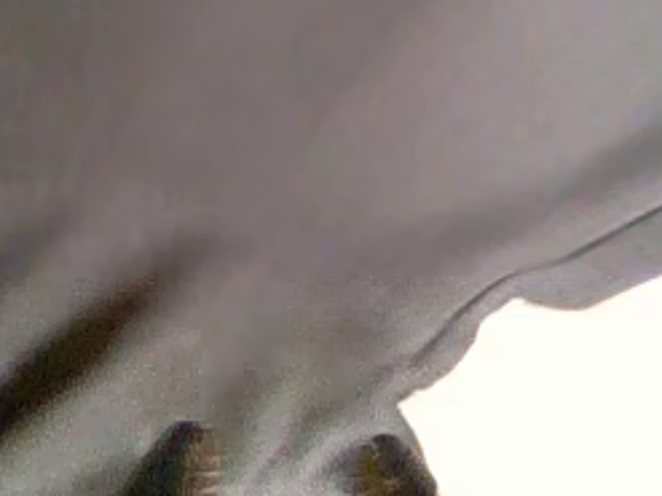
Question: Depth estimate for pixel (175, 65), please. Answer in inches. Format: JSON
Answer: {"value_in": 6.5}

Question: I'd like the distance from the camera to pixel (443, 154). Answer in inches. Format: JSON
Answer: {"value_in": 7.2}

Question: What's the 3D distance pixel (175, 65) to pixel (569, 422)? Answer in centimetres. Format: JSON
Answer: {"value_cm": 13.5}

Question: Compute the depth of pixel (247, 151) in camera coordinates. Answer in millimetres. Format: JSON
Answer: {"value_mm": 176}

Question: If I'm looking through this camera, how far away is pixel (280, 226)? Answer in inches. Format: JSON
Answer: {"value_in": 7.3}

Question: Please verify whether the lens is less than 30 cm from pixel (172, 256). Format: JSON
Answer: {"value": true}

